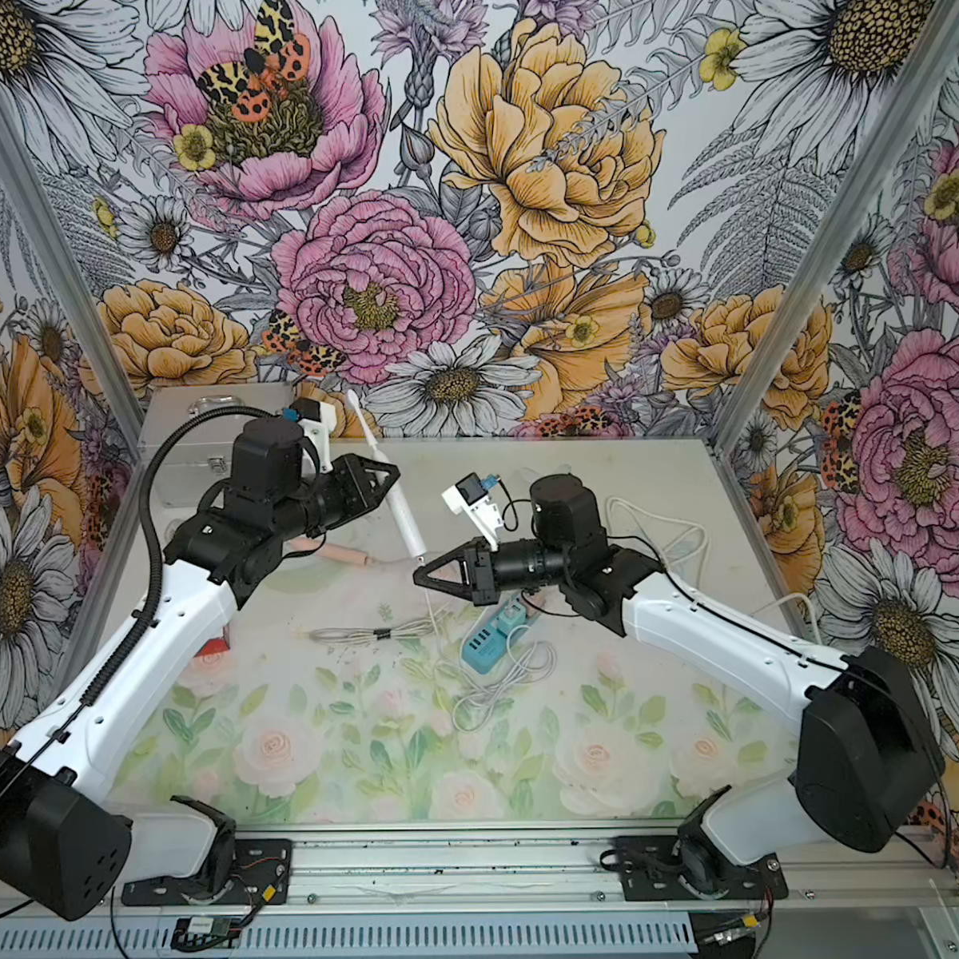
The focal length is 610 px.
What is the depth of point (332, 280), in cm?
99.9
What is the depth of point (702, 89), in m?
0.800
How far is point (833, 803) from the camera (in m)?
0.455
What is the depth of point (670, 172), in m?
0.874
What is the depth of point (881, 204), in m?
0.860
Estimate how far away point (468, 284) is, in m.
1.012
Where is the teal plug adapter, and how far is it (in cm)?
(511, 618), 90.0 cm
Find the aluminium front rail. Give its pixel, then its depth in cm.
(349, 880), 76.3 cm
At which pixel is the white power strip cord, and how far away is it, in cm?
(693, 526), 109.2 cm
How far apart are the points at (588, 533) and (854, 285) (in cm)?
65.2
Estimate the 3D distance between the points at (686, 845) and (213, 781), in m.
0.594
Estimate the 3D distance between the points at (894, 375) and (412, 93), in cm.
76.0
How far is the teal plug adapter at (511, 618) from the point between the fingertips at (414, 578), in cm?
22.9
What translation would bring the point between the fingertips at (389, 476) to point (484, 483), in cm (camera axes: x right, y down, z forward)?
11.2, 1.0, -3.8
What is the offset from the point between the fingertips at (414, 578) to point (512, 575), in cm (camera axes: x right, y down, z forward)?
11.1, -1.1, -5.3
